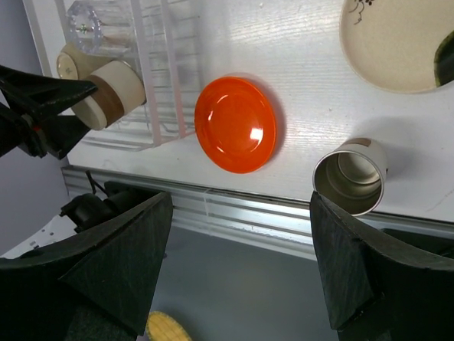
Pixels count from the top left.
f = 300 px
If a conveyor moved the cup at 350,175 sideways until it reached the gripper, would it carry the cup at 350,175 left or right in the camera image? Answer in JSON. -> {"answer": "left"}
Judged from the camera's view, is the sentence 'the cup at 350,175 is not on the gripper's right' false or true? Answer in JSON. -> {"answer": "false"}
